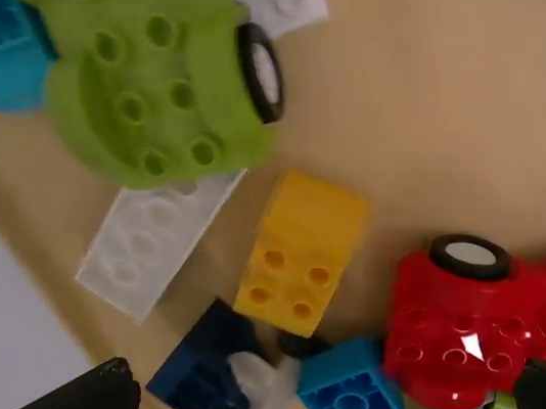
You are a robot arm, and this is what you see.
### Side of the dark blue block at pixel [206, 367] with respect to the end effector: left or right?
Looks like left.

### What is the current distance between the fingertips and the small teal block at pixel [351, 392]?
Roughly 6.0 cm.

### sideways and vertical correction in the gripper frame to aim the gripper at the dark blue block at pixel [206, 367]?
Aligning the claw with the dark blue block at pixel [206, 367] in the gripper frame takes 4.4 cm to the left and 3.6 cm down.

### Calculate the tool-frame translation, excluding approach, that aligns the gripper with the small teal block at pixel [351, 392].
The alignment correction needed for the small teal block at pixel [351, 392] in the gripper's own frame is 1.1 cm to the right and 4.5 cm down.

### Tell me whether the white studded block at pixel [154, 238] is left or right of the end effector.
My answer: left.

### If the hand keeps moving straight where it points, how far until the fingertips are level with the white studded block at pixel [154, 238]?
The white studded block at pixel [154, 238] is 6.4 cm ahead.

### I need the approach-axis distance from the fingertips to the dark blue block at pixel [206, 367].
I'd say 4.2 cm.

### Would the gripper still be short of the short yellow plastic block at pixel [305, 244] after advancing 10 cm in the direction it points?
no

